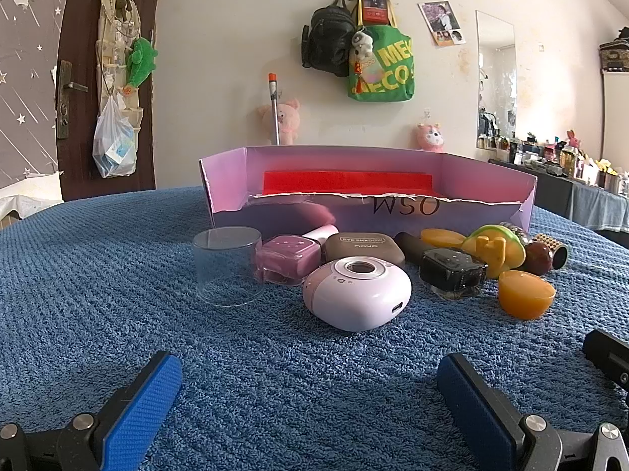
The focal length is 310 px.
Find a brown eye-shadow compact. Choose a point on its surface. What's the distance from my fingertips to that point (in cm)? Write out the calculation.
Where the fingertips would meet: pixel (306, 349), depth ≈ 13.1 cm
Brown eye-shadow compact: pixel (363, 247), depth ≈ 18.7 cm
Forward = object depth − fingertip depth = 18.7 − 13.1 = 5.6 cm
Right of the fingertips ≈ 3.5 cm
Down from the fingertips ≈ -4.7 cm
Distance = √(forward² + right² + down²) = √(5.6² + 3.5² + (-4.7)²) = 8.1 cm
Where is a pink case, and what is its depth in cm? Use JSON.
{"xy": [288, 257], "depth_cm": 17.8}
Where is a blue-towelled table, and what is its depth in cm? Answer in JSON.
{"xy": [59, 329], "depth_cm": 12.5}
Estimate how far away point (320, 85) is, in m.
1.300
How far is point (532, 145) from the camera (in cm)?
134.7
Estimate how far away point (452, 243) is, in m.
0.204
